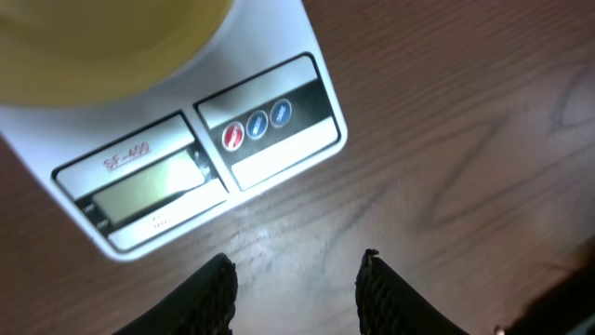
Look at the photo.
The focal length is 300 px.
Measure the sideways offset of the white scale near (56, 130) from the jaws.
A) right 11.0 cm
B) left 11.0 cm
B

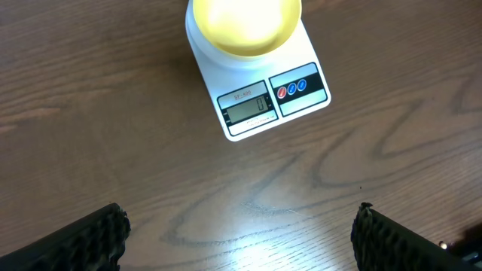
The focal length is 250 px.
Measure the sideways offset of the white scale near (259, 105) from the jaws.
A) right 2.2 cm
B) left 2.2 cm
A

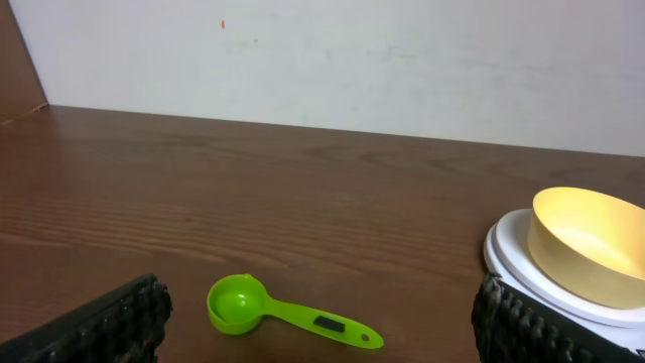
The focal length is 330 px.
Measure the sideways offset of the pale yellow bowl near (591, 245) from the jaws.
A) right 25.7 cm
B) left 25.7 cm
A

